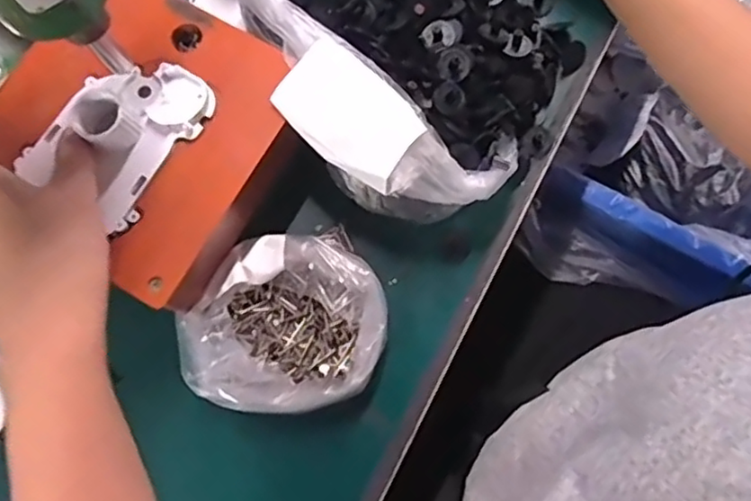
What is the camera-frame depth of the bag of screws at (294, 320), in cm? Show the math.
Opposite edges: (175, 320), (388, 320)
Physical size across the line of sight ≈ 12.3 cm
Size in the image = 388 − 175 = 213 px
Focal length ≈ 630 px
Depth = focal length × physical size / size in the image = 630 × 12.3 / 213 = 36.4 cm
